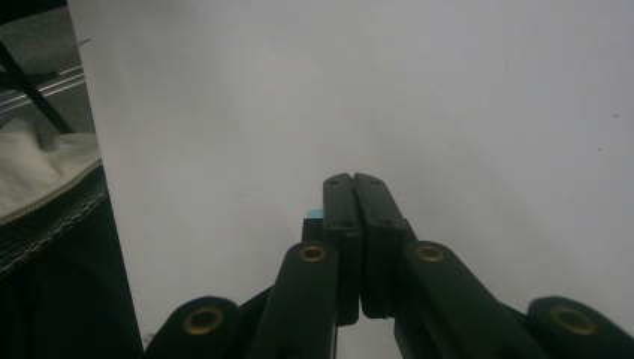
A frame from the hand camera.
Tell me how far into the scene the spot at pixel x=398, y=310 sits, measured from the camera.
A: 1.2 inches B: 1.8 inches C: 2.9 inches D: 0.7 inches
C: 2.9 inches
I'd like the distance from the camera to the spot at pixel x=53, y=21.
A: 50.0 inches B: 78.3 inches
A: 50.0 inches
Compute the depth of the spot at pixel x=338, y=289 in camera coordinates.
A: 2.6 inches B: 7.9 inches C: 4.6 inches
A: 2.6 inches
Compare the spot at pixel x=202, y=44 with the spot at pixel x=115, y=308: which one is closer to the camera?
A: the spot at pixel x=115, y=308 B: the spot at pixel x=202, y=44
A: the spot at pixel x=115, y=308
how far away is the spot at pixel x=338, y=289 from the spot at pixel x=53, y=21
A: 36.9 inches B: 67.6 inches
B: 67.6 inches
